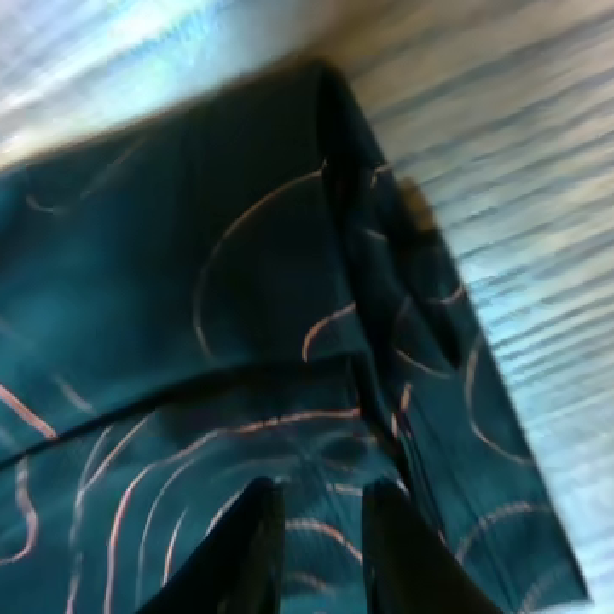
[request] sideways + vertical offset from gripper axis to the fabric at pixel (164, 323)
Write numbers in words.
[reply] Three centimetres to the left and two centimetres up.
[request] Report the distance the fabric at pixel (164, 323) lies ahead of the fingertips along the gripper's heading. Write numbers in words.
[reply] Three centimetres.
